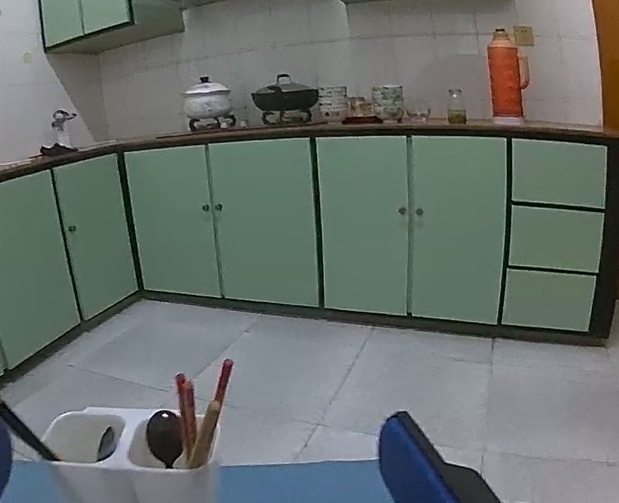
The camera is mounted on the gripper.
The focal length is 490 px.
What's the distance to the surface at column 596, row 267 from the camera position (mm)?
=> 1593 mm
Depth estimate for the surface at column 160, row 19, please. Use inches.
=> 87.5 in
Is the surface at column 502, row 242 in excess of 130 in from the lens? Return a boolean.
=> false
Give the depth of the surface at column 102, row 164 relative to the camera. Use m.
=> 2.061 m
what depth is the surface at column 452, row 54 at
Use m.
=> 2.061 m
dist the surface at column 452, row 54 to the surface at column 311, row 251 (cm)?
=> 111.6 cm
